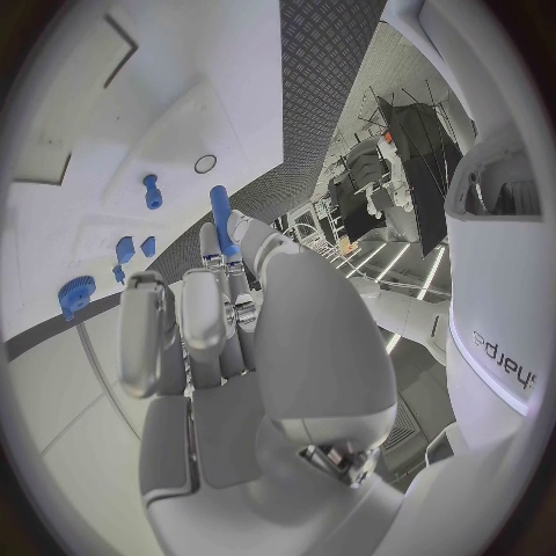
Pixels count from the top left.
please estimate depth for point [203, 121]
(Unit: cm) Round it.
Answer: 8 cm
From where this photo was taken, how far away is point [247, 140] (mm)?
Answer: 129 mm
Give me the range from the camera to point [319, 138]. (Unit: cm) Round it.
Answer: 19 cm
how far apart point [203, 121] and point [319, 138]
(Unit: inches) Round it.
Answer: 7 in
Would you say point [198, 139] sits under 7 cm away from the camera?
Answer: No
